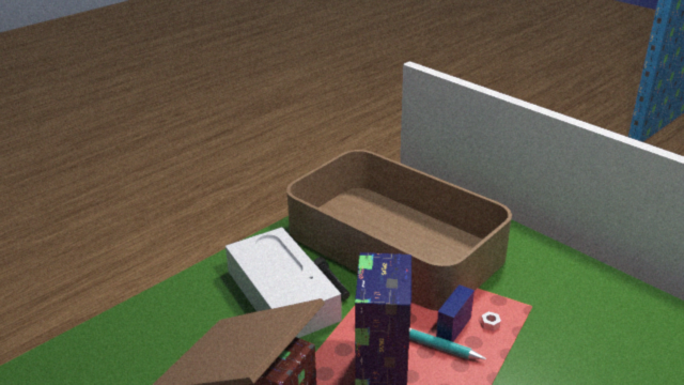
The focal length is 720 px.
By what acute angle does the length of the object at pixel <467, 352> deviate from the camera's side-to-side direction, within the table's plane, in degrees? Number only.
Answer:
27
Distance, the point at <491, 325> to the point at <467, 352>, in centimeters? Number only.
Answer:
8
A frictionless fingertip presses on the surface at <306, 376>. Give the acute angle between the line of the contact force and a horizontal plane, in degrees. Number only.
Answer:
0
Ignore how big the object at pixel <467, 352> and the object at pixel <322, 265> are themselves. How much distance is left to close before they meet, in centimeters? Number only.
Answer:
11
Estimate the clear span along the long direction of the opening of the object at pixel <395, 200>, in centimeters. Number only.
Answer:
36
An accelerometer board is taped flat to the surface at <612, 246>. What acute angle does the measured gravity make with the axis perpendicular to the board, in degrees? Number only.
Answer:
90
